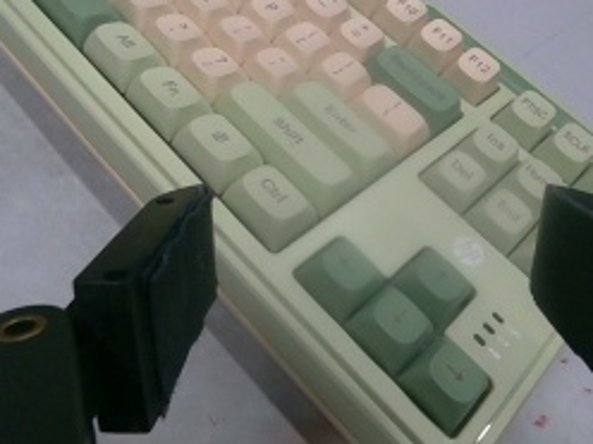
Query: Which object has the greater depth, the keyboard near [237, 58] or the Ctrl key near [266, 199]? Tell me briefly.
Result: I think the keyboard.
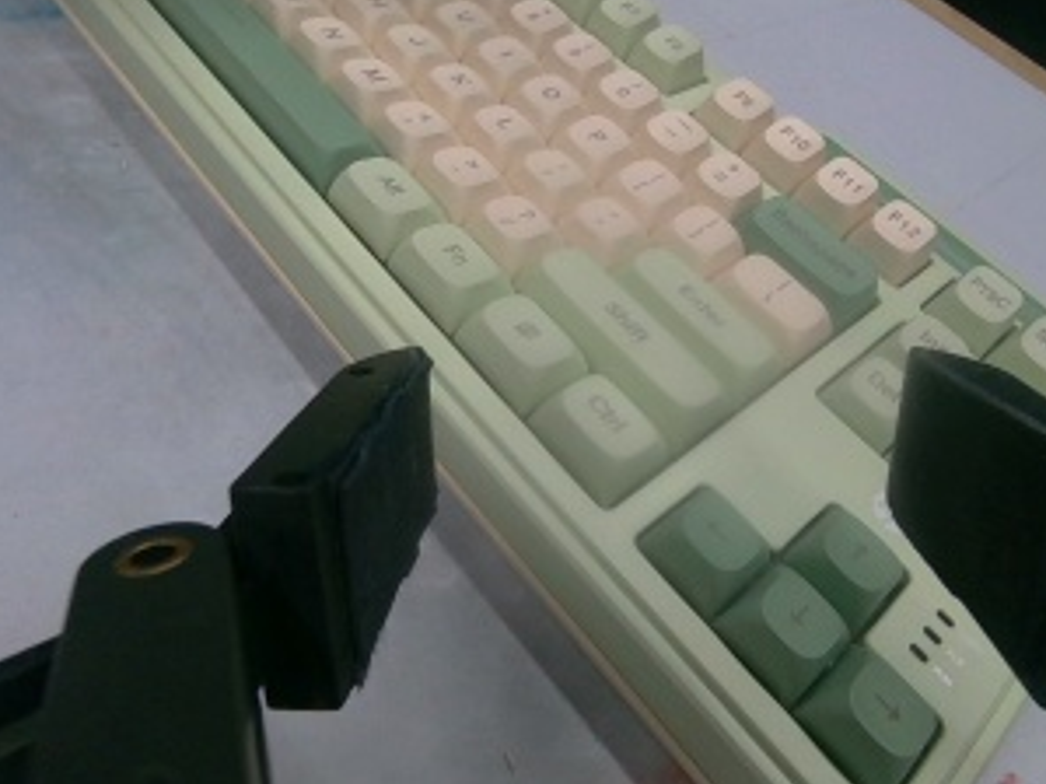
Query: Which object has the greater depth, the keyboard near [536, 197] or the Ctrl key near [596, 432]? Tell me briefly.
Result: I think the keyboard.
